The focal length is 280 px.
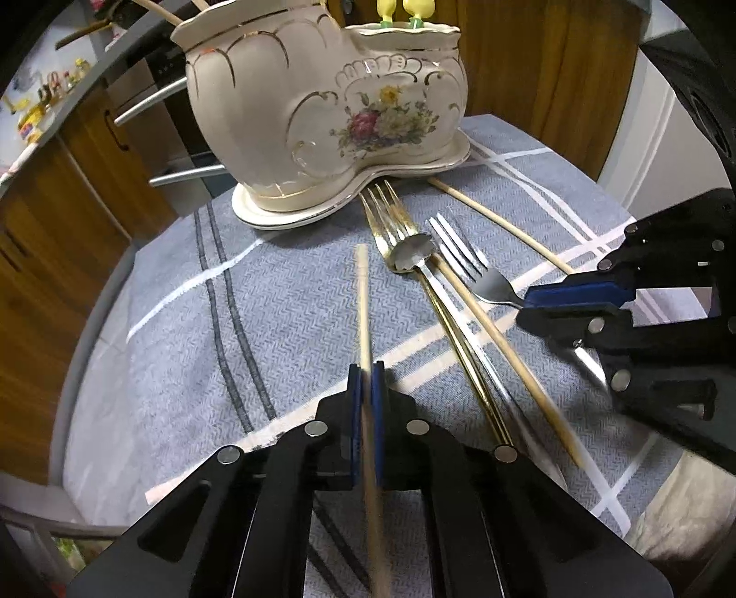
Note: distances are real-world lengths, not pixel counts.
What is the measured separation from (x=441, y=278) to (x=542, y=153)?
0.204 metres

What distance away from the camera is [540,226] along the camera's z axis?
0.168 m

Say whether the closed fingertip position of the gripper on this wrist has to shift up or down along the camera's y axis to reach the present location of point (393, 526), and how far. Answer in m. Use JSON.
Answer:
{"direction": "down", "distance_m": 0.059}

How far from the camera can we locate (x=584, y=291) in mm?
98

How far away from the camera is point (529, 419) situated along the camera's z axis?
0.355 feet

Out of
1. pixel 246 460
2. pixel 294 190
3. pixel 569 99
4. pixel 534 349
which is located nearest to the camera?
pixel 246 460

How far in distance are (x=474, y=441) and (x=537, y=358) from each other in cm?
5.3

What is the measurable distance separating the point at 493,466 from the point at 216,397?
0.428 ft

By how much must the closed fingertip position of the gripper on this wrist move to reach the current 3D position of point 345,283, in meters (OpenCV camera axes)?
(-0.012, -0.046, 0.027)

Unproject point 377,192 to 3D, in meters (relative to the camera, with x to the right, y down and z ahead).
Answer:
(0.006, -0.073, 0.177)

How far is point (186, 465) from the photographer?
0.107 metres

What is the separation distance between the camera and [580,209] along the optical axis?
0.173 meters

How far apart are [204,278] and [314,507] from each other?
154 millimetres

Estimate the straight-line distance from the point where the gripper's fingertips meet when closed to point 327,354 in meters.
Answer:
0.023

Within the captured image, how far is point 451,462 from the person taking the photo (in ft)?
0.206

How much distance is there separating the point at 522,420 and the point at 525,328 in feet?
0.153

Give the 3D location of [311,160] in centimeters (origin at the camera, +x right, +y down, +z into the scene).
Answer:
(-2.9, -7.5, 13.3)

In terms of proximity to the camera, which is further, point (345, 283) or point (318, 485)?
point (345, 283)

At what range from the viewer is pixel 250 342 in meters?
0.143

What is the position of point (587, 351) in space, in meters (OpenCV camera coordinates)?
(0.119, 0.026, 0.119)

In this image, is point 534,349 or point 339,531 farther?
point 534,349

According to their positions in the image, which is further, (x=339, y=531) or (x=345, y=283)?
(x=345, y=283)

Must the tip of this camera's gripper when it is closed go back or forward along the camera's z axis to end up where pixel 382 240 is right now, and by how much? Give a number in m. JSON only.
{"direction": "forward", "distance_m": 0.033}

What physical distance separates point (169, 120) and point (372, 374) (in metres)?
0.663

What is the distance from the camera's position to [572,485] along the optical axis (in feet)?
0.281

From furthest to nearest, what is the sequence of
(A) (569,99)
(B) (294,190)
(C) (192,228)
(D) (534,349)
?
(A) (569,99), (C) (192,228), (B) (294,190), (D) (534,349)

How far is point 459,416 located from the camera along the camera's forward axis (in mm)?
114
